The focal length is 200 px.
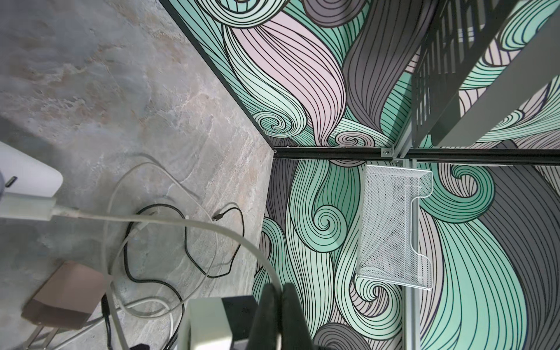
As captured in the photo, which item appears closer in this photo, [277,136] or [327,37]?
[327,37]

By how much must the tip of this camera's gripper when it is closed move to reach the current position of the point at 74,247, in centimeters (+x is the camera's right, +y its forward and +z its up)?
(-20.1, 9.9, -1.4)

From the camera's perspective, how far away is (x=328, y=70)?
0.38 metres

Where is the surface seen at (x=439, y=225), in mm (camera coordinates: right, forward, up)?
(440, 528, -119)

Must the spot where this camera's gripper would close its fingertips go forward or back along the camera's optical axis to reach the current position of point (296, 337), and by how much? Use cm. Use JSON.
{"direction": "back", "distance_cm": 3.3}

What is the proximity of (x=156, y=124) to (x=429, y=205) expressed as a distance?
667 mm

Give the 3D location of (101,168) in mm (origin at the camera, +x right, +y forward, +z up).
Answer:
(-190, 213, 10)

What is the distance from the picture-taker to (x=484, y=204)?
0.51 metres

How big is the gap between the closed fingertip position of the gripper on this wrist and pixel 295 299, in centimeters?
1.8

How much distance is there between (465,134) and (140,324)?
0.46 metres

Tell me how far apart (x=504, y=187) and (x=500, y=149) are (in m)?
0.10

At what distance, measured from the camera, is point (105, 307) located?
8.73 inches

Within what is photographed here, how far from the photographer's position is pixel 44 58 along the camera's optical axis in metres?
0.17

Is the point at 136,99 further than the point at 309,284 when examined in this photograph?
No

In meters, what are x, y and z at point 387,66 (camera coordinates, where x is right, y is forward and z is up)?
(0.199, 0.351, 0.188)

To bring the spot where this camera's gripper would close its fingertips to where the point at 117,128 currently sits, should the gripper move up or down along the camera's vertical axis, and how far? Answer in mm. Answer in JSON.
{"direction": "up", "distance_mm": 104}

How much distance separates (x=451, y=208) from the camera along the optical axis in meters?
0.53

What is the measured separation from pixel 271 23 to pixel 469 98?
0.39 meters

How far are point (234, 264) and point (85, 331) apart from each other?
289 mm

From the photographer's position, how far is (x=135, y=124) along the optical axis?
9.60 inches

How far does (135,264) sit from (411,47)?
499 millimetres

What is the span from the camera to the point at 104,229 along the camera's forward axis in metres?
0.22

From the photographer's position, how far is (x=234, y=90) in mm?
468

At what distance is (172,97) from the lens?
0.957 feet

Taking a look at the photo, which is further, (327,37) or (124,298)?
(327,37)

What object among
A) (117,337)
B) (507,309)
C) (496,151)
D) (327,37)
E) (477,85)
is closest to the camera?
(117,337)

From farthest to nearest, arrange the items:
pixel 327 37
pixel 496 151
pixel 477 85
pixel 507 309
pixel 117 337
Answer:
pixel 496 151, pixel 507 309, pixel 477 85, pixel 327 37, pixel 117 337
